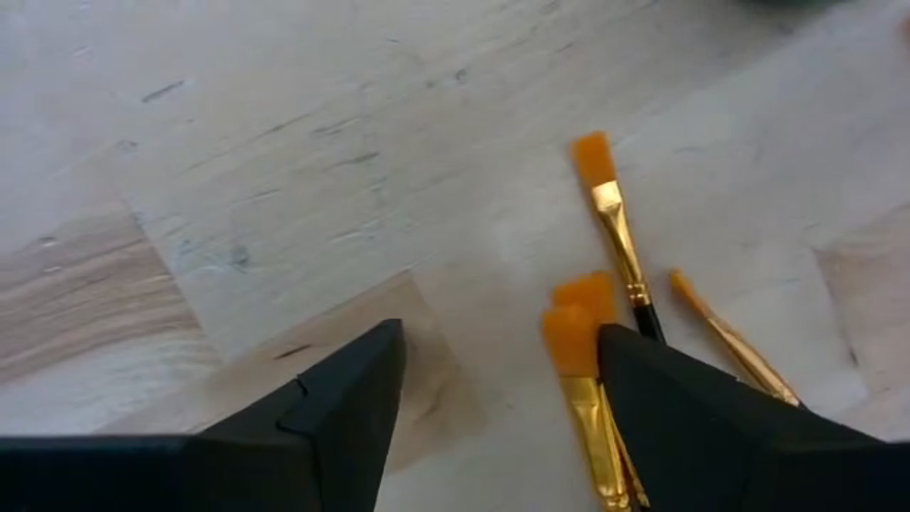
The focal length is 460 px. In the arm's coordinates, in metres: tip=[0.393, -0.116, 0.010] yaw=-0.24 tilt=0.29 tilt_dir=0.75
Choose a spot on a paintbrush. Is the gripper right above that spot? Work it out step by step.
Paintbrush: at (595, 165)
Going straight down, the gripper lands at: (499, 339)
Error right in the image ≈ 0.022 m
Error up in the image ≈ 0.041 m
Image right, in the arm's axes = (cos(yaw), sin(yaw)) = (cos(-0.24), sin(-0.24)) = (0.971, -0.238)
Image up, in the arm's axes = (-sin(yaw), cos(yaw)) = (0.238, 0.971)
Move = error right × image right + error up × image up = 0.022 × (0.971, -0.238) + 0.041 × (0.238, 0.971) = (0.031, 0.035) m
Target = tip + move = (0.393, -0.116) + (0.031, 0.035) = (0.424, -0.081) m
Distance to move = √(0.031² + 0.035²) = 0.047 m
Lined up (within 0.02 m)? 0.047 ≥ 0.02, so no
